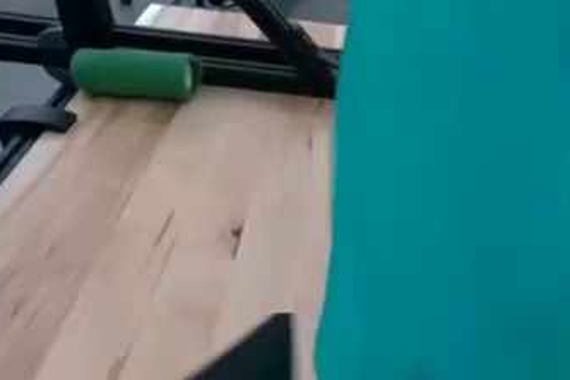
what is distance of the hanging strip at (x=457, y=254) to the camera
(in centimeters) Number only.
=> 6.7
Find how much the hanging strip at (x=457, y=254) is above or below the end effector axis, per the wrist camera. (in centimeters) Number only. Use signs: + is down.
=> -3.2
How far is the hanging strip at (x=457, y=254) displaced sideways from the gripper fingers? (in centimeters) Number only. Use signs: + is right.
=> 0.4
